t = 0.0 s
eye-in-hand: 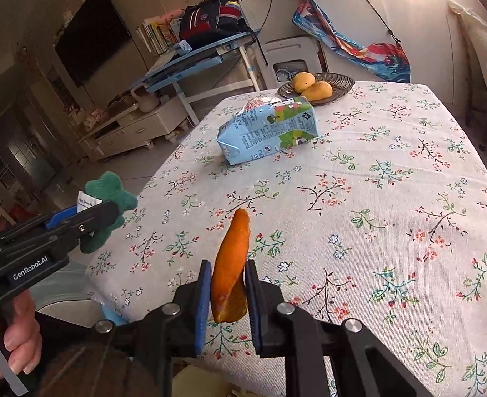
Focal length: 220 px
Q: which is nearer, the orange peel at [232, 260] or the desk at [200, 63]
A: the orange peel
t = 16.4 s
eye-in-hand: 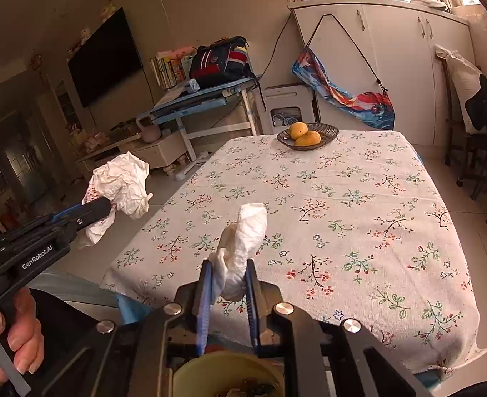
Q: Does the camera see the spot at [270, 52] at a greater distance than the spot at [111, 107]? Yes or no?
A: no
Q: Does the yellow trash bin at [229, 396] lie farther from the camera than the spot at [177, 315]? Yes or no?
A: yes
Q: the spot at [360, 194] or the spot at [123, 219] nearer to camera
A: the spot at [360, 194]
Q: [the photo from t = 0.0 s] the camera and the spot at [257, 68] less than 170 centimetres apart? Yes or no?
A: yes
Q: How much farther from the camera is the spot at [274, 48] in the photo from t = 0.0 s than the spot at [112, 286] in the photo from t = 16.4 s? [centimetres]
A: 72.4 centimetres
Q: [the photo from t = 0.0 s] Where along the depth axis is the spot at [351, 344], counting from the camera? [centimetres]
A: 5.4 centimetres
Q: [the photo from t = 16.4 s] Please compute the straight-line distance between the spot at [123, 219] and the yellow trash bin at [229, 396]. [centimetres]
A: 137.3 centimetres
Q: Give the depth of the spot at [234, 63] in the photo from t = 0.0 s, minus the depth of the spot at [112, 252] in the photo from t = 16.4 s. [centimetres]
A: 22.5 centimetres
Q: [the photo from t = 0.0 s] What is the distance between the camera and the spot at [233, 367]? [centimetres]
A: 11.6 centimetres
